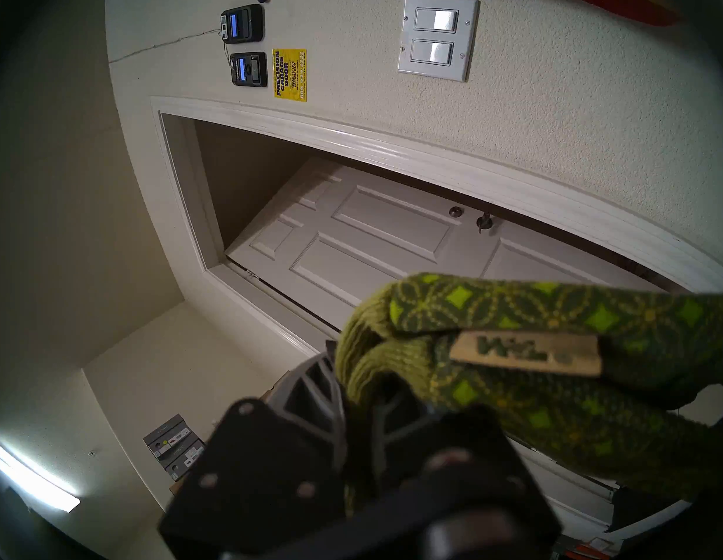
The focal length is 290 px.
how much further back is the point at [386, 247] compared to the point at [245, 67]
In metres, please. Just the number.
0.7
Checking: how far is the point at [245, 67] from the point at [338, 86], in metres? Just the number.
0.3
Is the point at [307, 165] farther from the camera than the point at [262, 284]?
Yes
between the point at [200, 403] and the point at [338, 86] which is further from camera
point at [200, 403]
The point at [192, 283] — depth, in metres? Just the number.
1.7
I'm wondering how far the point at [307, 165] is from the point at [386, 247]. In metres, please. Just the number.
0.8
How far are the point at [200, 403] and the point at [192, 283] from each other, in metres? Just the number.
0.7
